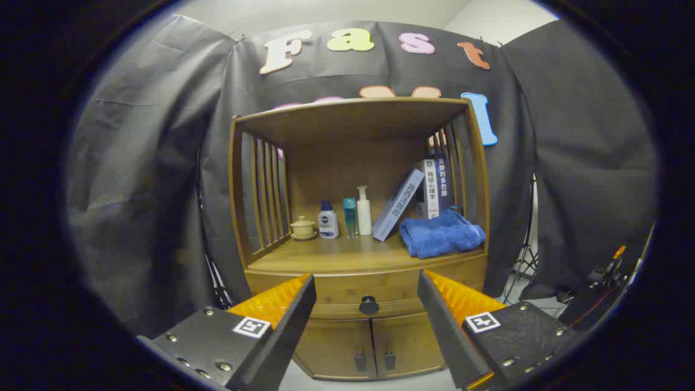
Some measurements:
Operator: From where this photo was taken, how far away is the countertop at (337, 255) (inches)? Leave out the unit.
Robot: 18.0
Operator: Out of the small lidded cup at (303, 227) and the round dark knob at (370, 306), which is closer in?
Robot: round dark knob
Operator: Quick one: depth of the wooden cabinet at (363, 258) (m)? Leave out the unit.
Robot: 0.422
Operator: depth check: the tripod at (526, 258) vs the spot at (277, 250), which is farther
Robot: tripod at (526, 258)
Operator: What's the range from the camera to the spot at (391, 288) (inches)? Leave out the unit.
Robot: 13.9
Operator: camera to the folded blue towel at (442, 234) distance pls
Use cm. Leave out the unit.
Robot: 36.6
